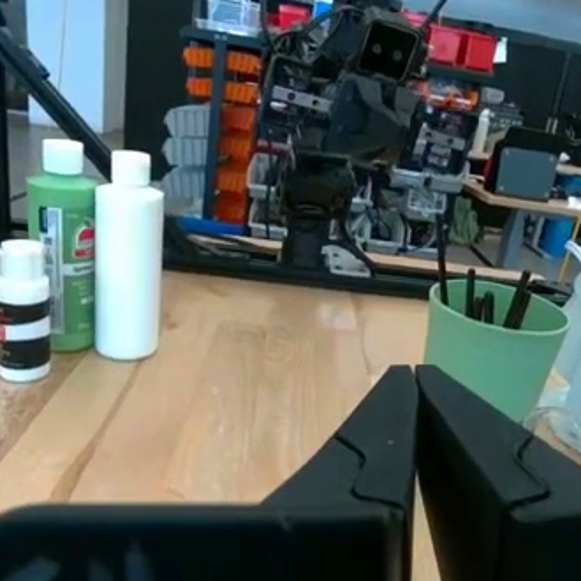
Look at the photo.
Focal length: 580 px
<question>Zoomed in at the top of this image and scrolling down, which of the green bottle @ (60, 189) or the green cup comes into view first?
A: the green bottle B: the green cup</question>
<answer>A</answer>
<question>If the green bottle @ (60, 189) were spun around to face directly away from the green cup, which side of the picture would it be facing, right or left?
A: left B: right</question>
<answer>A</answer>
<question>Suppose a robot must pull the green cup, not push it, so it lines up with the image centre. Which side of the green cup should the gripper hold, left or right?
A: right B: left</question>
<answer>B</answer>
